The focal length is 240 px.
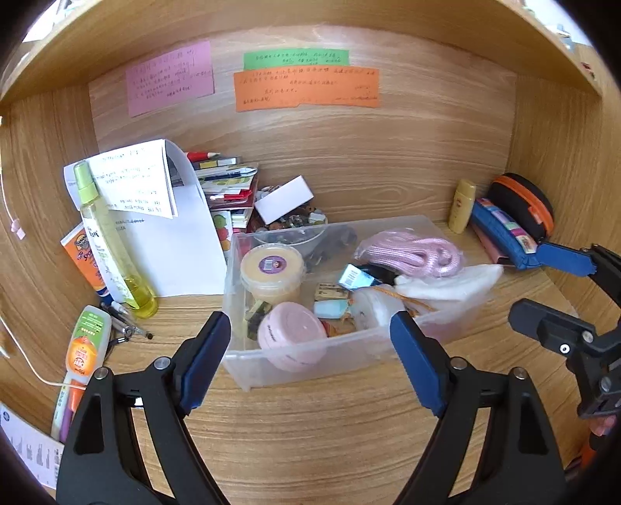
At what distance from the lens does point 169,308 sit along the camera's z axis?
0.281 m

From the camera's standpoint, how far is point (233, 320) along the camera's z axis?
0.191 metres

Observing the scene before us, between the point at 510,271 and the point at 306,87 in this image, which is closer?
the point at 306,87

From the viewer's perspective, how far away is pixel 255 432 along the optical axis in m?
0.163

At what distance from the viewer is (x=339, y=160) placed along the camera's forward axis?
350 mm

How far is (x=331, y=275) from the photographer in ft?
1.067

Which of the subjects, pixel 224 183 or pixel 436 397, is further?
pixel 224 183

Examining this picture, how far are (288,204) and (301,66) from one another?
199 mm

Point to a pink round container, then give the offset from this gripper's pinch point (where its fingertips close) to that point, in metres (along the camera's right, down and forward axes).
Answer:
(291,334), offset (-0.015, 0.033, 0.058)

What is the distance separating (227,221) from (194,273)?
0.084 m

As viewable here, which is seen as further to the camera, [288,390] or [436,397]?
[288,390]

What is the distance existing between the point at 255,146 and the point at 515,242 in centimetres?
43.1

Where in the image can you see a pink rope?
(411,253)

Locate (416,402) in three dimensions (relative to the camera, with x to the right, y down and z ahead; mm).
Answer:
(101, 143, 178)

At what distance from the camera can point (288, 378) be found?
199mm

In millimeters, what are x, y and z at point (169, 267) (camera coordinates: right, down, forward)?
(-185, 20, 272)

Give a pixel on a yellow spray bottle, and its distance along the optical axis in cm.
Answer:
(105, 241), 19.2 cm

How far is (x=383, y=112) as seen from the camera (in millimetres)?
308

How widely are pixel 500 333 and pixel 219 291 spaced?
377 mm

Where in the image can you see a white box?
[285, 198]

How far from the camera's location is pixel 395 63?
0.843 ft

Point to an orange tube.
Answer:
[84, 256]

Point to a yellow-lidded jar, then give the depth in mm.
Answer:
[272, 268], 240 mm
